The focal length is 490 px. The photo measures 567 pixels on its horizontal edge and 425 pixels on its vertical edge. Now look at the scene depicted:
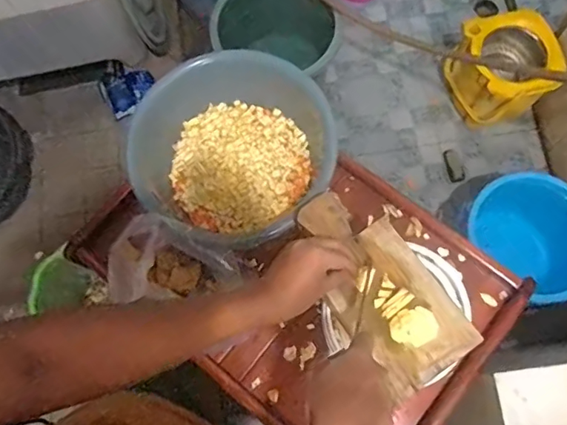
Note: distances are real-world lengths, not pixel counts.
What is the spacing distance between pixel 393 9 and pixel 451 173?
579 millimetres

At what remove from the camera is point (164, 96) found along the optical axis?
2.523ft

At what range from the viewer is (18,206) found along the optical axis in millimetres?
1480

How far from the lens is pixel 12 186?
1461 millimetres

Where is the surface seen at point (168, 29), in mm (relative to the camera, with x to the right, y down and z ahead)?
(-330, -528, 1435)

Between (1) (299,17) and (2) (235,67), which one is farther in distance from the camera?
(1) (299,17)

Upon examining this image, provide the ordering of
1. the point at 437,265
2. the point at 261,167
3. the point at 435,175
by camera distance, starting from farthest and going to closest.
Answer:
the point at 435,175, the point at 261,167, the point at 437,265

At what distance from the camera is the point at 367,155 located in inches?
59.45

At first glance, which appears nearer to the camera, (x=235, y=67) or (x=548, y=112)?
(x=235, y=67)

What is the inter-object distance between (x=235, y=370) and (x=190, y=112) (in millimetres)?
415

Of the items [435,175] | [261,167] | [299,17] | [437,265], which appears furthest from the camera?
[435,175]

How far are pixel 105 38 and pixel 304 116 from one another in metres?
0.78

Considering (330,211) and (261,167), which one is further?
(261,167)

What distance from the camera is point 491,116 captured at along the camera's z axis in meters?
1.34

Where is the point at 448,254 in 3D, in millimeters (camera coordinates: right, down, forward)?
(272, 69, 803)

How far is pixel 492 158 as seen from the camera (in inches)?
57.31

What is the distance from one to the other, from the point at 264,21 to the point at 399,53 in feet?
1.53

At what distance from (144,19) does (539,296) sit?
50.02 inches

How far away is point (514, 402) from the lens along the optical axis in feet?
2.16

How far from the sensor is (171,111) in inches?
30.66

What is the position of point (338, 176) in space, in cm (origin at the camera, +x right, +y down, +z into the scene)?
(9.5, -6.2, 84.4)

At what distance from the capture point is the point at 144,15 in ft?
4.62

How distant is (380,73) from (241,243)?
1.06m
